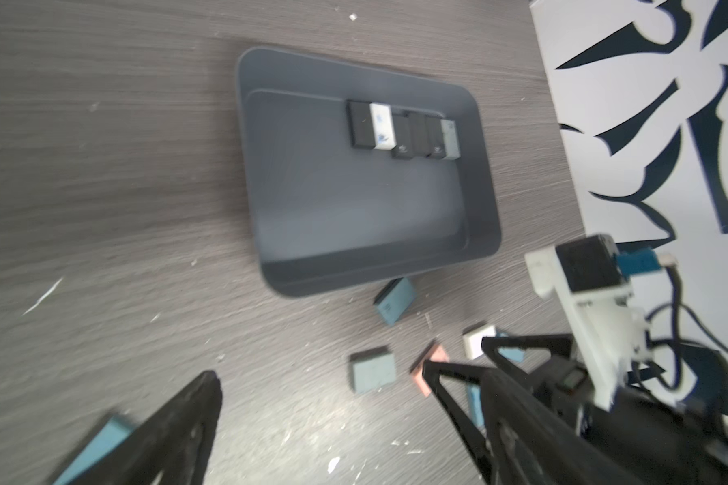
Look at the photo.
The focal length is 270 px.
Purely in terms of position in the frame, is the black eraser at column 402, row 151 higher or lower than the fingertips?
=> higher
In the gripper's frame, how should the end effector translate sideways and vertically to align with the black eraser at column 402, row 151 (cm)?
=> 6.3 cm right / 2.9 cm up
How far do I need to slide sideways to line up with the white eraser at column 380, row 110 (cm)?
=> 3.8 cm right
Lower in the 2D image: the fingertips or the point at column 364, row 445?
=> the point at column 364, row 445
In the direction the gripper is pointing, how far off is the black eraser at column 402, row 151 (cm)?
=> 24.7 cm
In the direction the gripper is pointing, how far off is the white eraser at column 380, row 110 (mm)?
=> 261 mm
